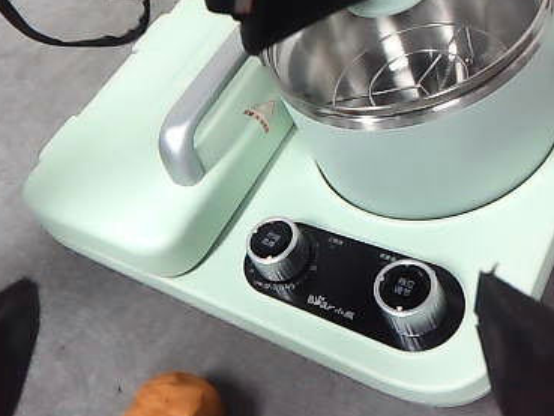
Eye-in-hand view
Which way is the lid seen at (x=367, y=84), left or right of the gripper jaws? Answer in a sentence.
For the lid seen at (x=367, y=84), it's right.
How far ahead along the tool axis is the lid seen at (x=367, y=84) from the TCP? Answer in a sentence.
It's 27.2 centimeters.
